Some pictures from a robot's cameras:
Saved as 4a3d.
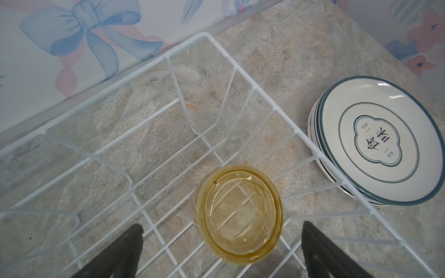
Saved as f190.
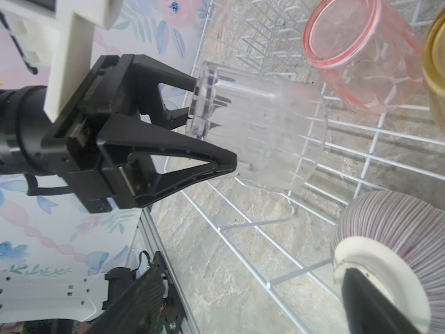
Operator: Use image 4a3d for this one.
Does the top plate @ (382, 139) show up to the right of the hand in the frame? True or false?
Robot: true
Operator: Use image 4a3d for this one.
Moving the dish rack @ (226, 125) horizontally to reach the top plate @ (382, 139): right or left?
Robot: right
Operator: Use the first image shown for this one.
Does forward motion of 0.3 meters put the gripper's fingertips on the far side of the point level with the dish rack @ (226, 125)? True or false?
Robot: true
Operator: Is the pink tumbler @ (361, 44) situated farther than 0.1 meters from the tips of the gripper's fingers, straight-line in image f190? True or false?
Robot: true
